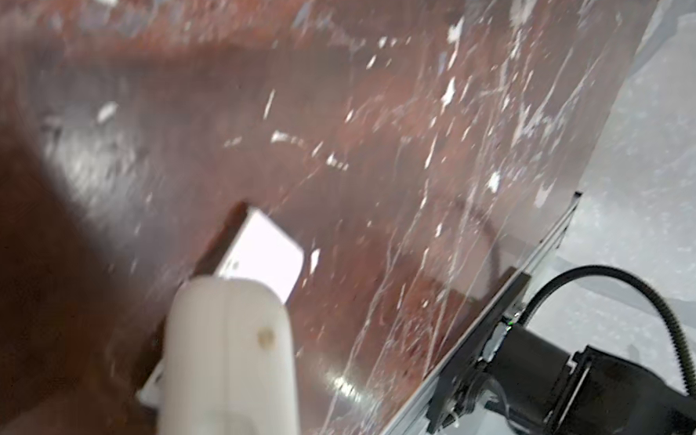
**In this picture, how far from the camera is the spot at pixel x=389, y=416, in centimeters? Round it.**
35 cm

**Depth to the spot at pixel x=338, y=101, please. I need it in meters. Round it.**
0.14 m

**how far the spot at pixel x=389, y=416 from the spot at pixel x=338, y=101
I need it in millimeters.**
261 mm

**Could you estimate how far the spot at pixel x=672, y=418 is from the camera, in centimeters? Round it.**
45 cm

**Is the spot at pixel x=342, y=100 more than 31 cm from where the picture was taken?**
no

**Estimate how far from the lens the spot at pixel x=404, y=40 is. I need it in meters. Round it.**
0.16 m

